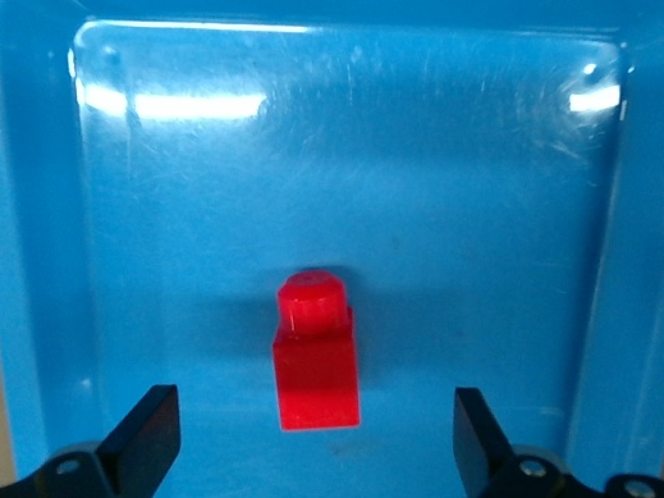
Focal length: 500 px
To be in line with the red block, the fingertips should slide 0.2 centimetres to the left.
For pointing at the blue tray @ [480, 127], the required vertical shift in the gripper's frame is up.
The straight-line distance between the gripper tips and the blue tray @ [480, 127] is 12.5 centimetres.
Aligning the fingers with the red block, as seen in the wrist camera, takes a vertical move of 1.8 centimetres up.
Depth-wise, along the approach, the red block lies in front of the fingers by 1.9 centimetres.
